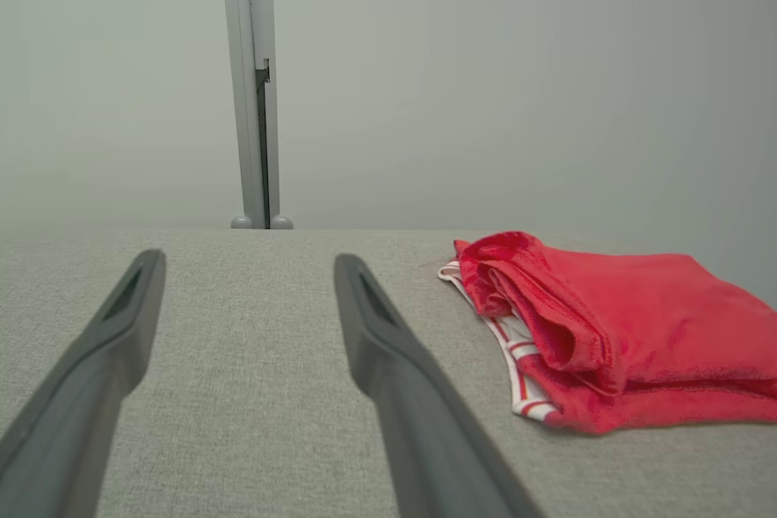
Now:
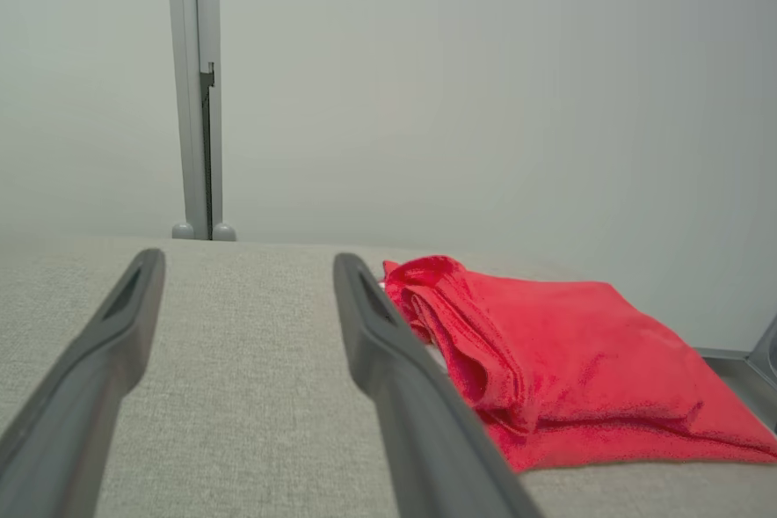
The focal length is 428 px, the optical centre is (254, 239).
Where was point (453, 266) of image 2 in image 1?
[529, 241]
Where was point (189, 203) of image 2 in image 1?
[247, 196]
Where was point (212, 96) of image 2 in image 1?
[267, 91]
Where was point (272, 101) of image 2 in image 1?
[327, 91]
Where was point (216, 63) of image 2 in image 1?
[271, 59]
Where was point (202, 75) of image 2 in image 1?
[257, 71]
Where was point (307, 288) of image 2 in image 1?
[378, 267]
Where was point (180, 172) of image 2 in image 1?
[237, 166]
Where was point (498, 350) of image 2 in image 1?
[583, 316]
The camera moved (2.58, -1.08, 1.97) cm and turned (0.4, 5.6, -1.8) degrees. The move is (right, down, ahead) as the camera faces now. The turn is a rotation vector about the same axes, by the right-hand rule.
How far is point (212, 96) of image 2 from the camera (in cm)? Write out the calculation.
Match in image 1: (267, 91)
Lens distortion: small
With the camera's turn undone = (267, 91) rotated by (-0.4, -5.6, 1.8) degrees = (230, 94)
Parallax in x = 230 - 212 = 18 px
Pixels from centre = 230 - 254 = -24 px
Depth = (focal length · move right - pixels from centre · move ahead) / parallax = (428 · 2.58 - (-24) · 1.97) / 18 = (1104.24 - (-47.28)) / 18 = 1151.52 / 18 = 64.0 cm
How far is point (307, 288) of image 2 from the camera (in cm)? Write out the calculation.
Match in image 1: (378, 267)
Lens distortion: small
With the camera's turn undone = (378, 267) rotated by (-0.4, -5.6, 1.8) degrees = (333, 272)
Parallax in x = 333 - 307 = 26 px
Pixels from centre = 333 - 254 = 79 px
Depth = (focal length · move right - pixels from centre · move ahead) / parallax = (428 · 2.58 - 79 · 1.97) / 26 = (1104.24 - 155.63) / 26 = 948.61 / 26 = 36.5 cm
